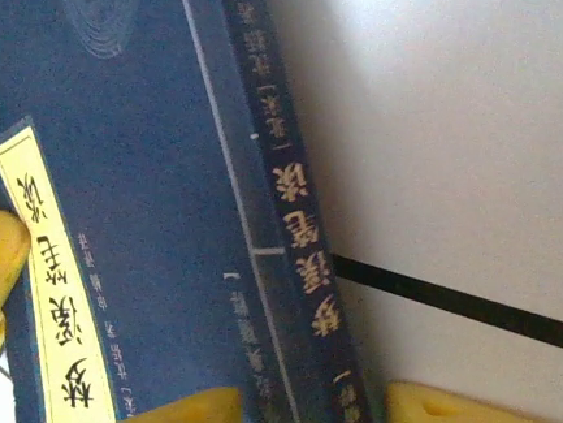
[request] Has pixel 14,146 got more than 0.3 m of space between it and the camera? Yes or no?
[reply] no
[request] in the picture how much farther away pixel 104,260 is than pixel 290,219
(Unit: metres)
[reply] 0.050 m
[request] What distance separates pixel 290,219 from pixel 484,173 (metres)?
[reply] 0.028 m
